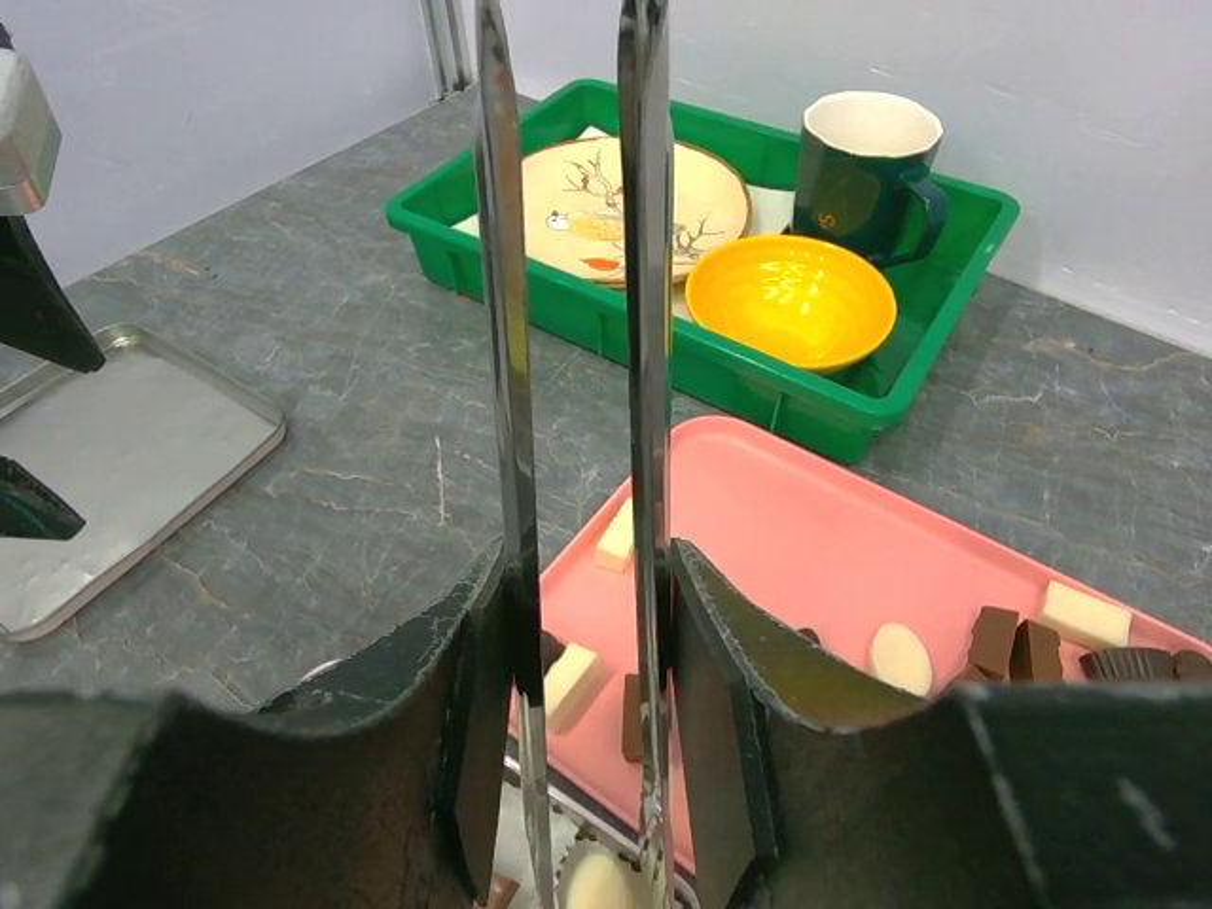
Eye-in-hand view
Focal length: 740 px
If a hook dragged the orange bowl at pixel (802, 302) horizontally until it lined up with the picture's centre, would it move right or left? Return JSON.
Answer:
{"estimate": "left"}
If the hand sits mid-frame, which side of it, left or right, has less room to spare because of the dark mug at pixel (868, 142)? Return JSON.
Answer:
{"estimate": "right"}
